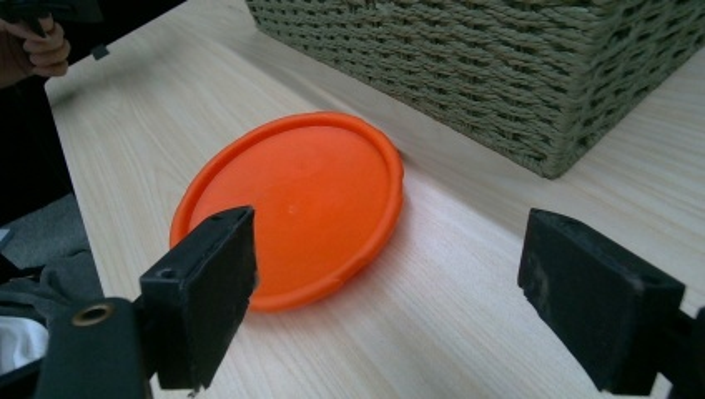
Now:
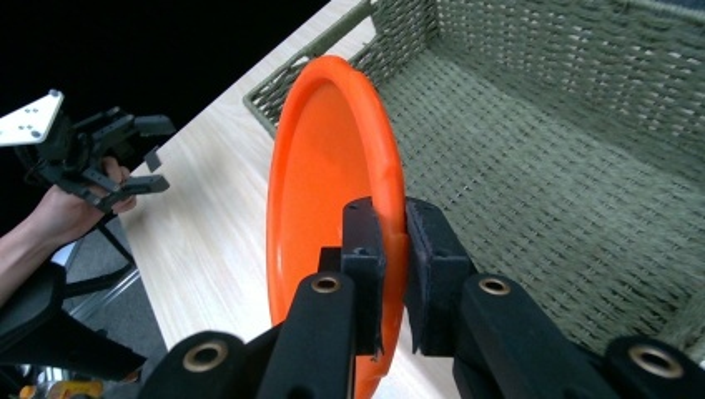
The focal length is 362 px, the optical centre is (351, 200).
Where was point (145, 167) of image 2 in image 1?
[91, 57]
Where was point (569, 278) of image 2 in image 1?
hidden
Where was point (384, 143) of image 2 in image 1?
out of view
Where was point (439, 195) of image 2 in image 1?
hidden
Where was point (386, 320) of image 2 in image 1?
on the gripper
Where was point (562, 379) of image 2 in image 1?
on the gripper
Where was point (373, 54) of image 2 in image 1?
out of view
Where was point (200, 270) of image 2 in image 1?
[134, 123]
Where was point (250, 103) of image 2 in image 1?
out of view
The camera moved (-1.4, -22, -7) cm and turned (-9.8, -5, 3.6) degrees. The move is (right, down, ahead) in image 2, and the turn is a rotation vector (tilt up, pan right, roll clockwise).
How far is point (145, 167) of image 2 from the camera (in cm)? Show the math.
Same point in image 1: (91, 57)
Lens distortion: small
With the camera's turn undone = (91, 57) rotated by (9.8, 5, -3.6) degrees = (107, 8)
Shift in y = 8 − 167 = -159 px
Pixels from centre = 8 − 200 = -192 px
Depth = (focal length × move down − pixels from centre × move ahead) ÷ shift = (362 × (-22) − (-192) × (-7)) ÷ (-159) = (-7964 − 1344) ÷ (-159) = -9308 ÷ (-159) = 58.5 cm
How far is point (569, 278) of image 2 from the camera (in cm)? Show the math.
Same point in image 1: hidden, so can't triangulate
Depth ≈ 29.7 cm
